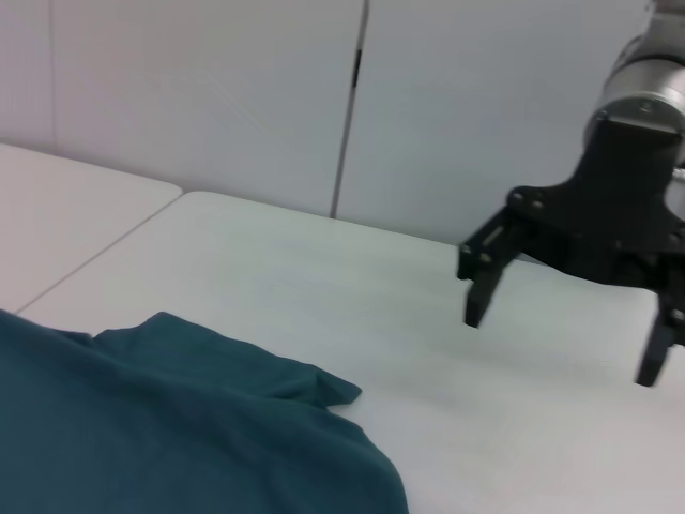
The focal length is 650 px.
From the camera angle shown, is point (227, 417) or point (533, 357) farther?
point (533, 357)

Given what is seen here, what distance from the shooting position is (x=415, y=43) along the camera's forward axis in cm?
72.7

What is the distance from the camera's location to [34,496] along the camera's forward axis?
0.376 m

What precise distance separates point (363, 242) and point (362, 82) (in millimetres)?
185

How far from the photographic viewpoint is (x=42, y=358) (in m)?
0.483

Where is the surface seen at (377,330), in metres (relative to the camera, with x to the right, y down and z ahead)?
(0.038, 0.064, 0.599)

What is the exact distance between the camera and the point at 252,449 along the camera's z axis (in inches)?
17.10

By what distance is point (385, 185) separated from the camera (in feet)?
2.636

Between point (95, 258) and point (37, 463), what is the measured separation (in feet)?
0.920

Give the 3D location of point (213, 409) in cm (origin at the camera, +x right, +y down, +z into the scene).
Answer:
(-8.5, 10.4, 45.7)

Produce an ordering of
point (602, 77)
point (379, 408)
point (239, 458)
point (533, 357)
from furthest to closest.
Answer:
point (602, 77), point (533, 357), point (379, 408), point (239, 458)

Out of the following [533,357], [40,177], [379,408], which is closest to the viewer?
[379,408]

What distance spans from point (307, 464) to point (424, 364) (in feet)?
0.555

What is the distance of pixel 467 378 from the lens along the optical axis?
0.551 metres

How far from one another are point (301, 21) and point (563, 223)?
48.3cm

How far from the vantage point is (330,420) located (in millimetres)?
458

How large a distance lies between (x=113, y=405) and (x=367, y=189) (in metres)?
0.449

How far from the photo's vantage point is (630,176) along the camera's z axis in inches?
13.55

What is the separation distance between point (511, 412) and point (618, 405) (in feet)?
0.334

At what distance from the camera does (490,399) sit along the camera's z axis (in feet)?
1.735

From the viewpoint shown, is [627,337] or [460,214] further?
[460,214]

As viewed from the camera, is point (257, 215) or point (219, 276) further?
point (257, 215)

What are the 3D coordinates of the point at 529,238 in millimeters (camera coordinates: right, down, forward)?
(114, -13, 386)
